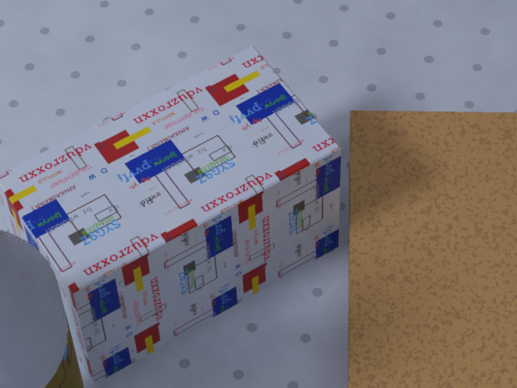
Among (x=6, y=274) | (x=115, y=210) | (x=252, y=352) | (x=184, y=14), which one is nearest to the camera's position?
(x=6, y=274)

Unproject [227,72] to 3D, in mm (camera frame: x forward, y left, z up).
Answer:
(679, 14, 54)

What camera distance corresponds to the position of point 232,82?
2.218 ft

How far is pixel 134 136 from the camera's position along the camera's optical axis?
66.0cm

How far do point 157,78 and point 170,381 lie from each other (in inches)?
6.83

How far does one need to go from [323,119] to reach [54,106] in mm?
134

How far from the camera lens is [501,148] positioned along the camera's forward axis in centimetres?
72.2

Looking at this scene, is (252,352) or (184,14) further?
(184,14)

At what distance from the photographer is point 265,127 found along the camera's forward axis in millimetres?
661

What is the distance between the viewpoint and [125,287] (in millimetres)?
635

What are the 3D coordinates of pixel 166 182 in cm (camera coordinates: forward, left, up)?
(64.6, 3.9, 0.5)

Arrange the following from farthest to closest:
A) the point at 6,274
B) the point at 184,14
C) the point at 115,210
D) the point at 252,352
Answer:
the point at 184,14 → the point at 252,352 → the point at 115,210 → the point at 6,274

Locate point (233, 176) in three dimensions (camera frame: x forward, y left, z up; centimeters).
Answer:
(64.7, 1.1, 0.7)

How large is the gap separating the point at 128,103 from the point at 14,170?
13.0 cm

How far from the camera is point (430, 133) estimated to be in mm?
728

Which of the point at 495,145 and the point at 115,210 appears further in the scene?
the point at 495,145

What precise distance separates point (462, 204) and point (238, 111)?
0.116 meters

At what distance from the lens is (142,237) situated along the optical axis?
0.630m

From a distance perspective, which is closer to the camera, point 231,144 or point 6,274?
point 6,274

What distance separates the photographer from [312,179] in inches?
25.96

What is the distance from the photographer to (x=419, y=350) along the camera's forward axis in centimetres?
66.0

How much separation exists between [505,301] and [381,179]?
0.276 feet
